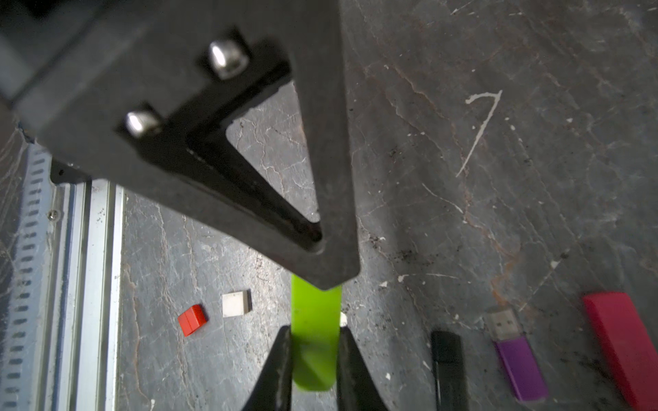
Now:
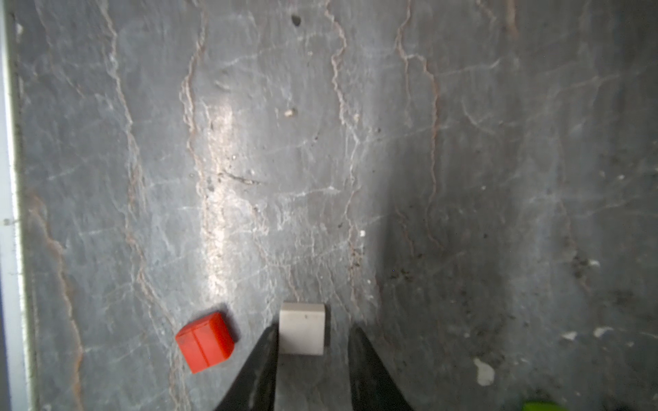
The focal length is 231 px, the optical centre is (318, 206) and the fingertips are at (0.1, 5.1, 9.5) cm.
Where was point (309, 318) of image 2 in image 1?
[235, 295]
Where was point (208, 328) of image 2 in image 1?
[192, 313]
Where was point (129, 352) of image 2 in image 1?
[159, 335]
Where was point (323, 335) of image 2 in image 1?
[243, 304]
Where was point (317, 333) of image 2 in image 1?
[239, 303]
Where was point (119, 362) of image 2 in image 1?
[155, 342]
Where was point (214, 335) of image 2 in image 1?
[195, 316]
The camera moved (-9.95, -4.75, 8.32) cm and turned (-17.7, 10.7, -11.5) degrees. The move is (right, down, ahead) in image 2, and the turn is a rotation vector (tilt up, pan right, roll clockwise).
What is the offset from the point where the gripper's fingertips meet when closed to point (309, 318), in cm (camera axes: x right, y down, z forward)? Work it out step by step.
In image 1: (235, 295)
Lens distortion: small
Corrected for the turn = (235, 295) rotated by (17.7, -10.7, 11.5) degrees = (179, 201)
Parallax in x = 179 - 309 = -130 px
Pixels from centre = 179 - 318 = -139 px
Depth = (focal length · move right - pixels from centre · move ahead) / parallax = (231 · (-9.95) - (-139) · 8.32) / (-130) = (-2298.45 - (-1156.48)) / (-130) = -1141.97 / (-130) = 8.8 cm
Right of the camera ≈ -0.3 cm
Down from the camera ≈ 4.0 cm
Offset = (right, down, depth) - fingertips = (-0.3, 4.0, 8.8) - (0.1, 5.1, 9.5) = (-0.4, -1.1, -0.7) cm
Is that point where the fingertips would close? maybe
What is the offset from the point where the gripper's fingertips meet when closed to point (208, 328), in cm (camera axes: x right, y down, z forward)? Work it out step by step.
In image 1: (192, 313)
Lens distortion: small
Corrected for the turn = (192, 313) rotated by (17.7, -10.7, 11.5) degrees = (129, 212)
Parallax in y = 212 - 328 = -116 px
Pixels from centre = 212 - 206 = 6 px
Depth = (focal length · move down - pixels from centre · move ahead) / parallax = (231 · (-4.75) - 6 · 8.32) / (-116) = (-1097.25 - 49.92) / (-116) = -1147.17 / (-116) = 9.9 cm
Right of the camera ≈ -4.7 cm
Down from the camera ≈ 4.9 cm
Offset = (right, down, depth) - fingertips = (-4.7, 4.9, 9.9) - (0.1, 5.1, 9.5) = (-4.8, -0.2, 0.4) cm
Is that point where the fingertips would close? maybe
